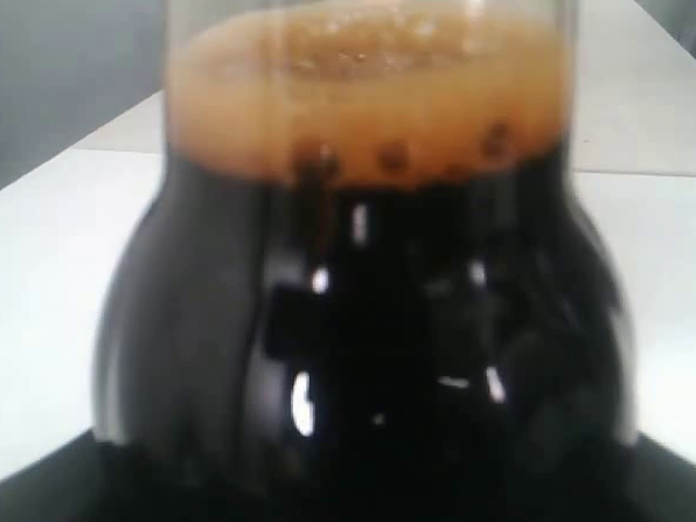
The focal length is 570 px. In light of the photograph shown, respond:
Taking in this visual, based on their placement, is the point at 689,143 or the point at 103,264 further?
the point at 689,143

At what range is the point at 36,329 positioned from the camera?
0.36 m

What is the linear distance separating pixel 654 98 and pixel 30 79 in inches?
34.67

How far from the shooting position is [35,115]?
91.7cm

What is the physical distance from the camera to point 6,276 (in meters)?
0.41

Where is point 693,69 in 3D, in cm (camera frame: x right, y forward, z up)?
(41.2, 67.7, 22.9)

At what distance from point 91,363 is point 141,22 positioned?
98.2cm

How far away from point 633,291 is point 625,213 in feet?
0.32

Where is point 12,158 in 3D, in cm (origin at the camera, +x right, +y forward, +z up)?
(-51.2, 88.6, 15.8)

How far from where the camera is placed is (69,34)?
958 millimetres

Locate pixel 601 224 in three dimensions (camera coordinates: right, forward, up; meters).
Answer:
(0.182, 0.410, 0.026)

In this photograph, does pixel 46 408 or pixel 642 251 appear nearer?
pixel 46 408

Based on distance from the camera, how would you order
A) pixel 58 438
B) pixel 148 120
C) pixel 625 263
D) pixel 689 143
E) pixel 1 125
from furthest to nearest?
pixel 1 125 → pixel 148 120 → pixel 689 143 → pixel 625 263 → pixel 58 438

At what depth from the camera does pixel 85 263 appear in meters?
0.42

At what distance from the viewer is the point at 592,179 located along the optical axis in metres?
0.47

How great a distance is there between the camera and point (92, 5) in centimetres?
99.7

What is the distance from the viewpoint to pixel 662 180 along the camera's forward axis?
46.7 cm

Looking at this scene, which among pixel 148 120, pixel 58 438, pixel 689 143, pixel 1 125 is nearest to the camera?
pixel 58 438

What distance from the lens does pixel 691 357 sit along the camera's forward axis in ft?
1.00

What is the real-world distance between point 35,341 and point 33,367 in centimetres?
2.4

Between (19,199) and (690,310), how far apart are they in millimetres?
534

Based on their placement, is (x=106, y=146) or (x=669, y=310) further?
(x=106, y=146)

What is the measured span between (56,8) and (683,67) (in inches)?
36.58
